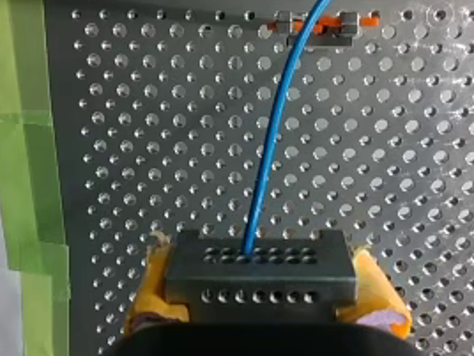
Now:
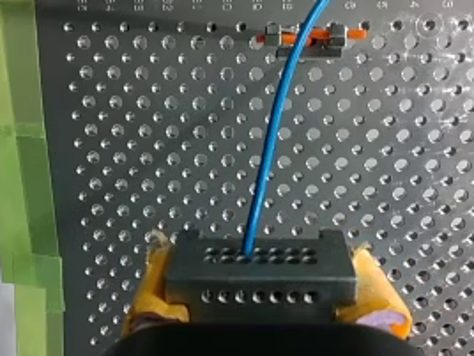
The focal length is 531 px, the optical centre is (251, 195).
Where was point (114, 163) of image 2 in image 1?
[120, 152]
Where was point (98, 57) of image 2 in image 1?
[105, 45]
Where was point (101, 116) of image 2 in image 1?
[108, 104]
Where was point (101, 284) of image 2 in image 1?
[107, 272]
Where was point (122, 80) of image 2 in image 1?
[130, 68]
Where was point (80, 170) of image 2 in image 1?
[87, 159]
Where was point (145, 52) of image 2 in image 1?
[153, 40]
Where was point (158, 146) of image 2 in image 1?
[165, 135]
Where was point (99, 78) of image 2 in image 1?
[107, 66]
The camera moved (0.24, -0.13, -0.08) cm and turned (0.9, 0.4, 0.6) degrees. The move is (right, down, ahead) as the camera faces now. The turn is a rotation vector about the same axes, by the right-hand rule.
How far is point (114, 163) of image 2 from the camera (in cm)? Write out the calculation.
Match in image 1: (120, 152)
Lens distortion: small
With the camera's turn undone = (120, 152) rotated by (-0.9, -0.4, -0.6) degrees = (116, 162)
Parallax in x = 116 - 114 = 2 px, too small to triangulate
Depth by eye ~ 38.9 cm
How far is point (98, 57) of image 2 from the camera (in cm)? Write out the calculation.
Match in image 1: (105, 45)
Lens distortion: small
With the camera's turn undone = (105, 45) rotated by (-0.9, -0.4, -0.6) degrees = (100, 55)
Parallax in x = 100 - 98 = 2 px, too small to triangulate
Depth by eye ~ 37.2 cm
